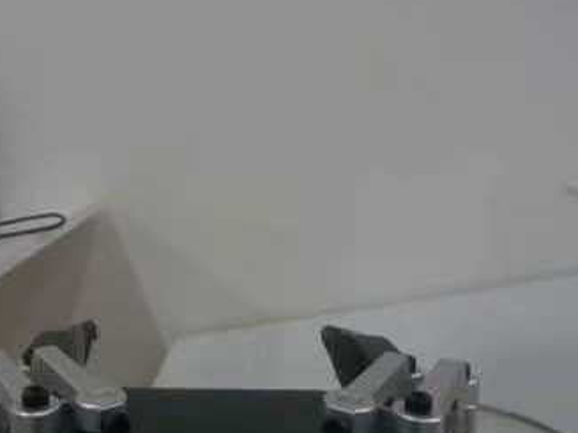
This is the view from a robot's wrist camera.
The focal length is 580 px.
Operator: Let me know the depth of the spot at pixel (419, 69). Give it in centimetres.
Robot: About 70.6 centimetres.
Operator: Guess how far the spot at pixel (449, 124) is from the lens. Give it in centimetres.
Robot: About 71.9 centimetres.
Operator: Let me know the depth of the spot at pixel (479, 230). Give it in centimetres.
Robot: About 74.4 centimetres.
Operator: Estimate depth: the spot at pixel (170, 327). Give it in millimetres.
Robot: About 787 millimetres.
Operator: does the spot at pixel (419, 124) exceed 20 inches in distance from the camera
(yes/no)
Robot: Yes.
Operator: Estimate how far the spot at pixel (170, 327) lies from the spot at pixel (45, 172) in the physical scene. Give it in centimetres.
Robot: About 27.3 centimetres.
